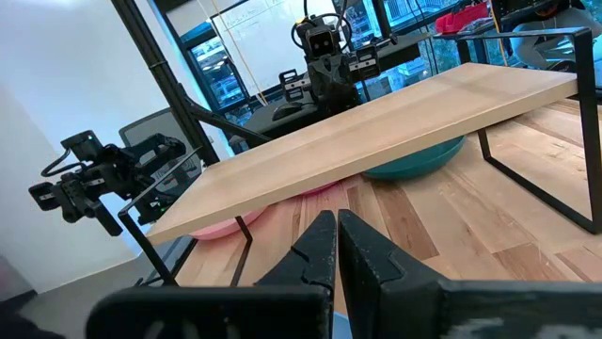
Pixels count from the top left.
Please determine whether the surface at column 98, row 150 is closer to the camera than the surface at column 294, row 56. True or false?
true

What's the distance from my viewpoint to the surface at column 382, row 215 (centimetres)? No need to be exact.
44

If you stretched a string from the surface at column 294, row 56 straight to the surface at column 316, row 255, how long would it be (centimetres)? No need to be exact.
355

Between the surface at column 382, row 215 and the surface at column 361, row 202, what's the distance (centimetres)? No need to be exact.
6

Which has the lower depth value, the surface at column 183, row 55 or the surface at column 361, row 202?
surface at column 361, row 202

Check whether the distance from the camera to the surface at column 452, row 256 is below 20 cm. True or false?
false

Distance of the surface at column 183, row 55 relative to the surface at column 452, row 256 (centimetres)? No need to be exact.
397

